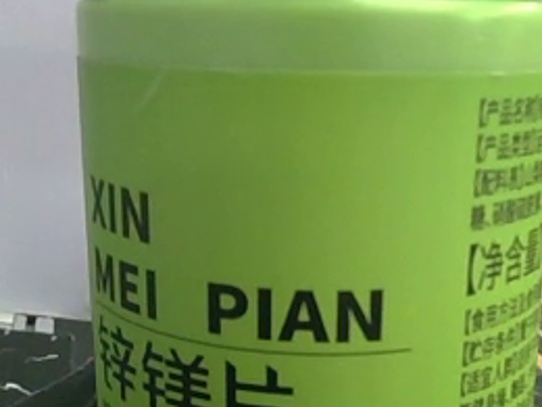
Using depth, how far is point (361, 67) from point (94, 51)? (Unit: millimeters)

~25 millimeters

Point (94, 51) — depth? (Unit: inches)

Estimated at 3 inches.

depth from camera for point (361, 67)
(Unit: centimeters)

About 6 centimeters.

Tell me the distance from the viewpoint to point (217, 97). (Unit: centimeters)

I'd say 7 centimeters.

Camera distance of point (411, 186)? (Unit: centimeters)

About 7 centimeters.

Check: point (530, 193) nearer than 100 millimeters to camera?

yes

